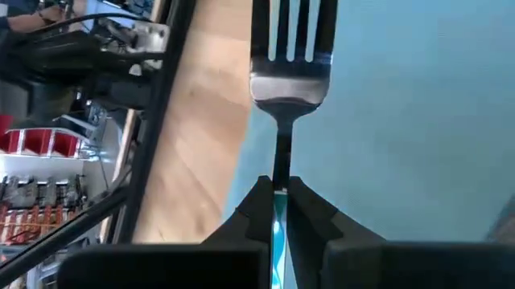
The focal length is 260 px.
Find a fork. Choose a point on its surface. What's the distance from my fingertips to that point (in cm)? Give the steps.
Where the fingertips would meet: at (282, 188), depth ~ 10.9 cm
Fork: at (288, 80), depth ~ 8.7 cm
Forward = object depth - fingertip depth = 8.7 - 10.9 = -2.2 cm
Right of the fingertips ~ 0.0 cm
Down from the fingertips ~ -4.0 cm
Distance = sqrt(forward**2 + right**2 + down**2) = sqrt((-2.2)**2 + 0.0**2 + (-4.0)**2) = 4.6 cm
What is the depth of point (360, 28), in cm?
13.0
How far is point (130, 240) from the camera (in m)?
0.387
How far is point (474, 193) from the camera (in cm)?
8.9
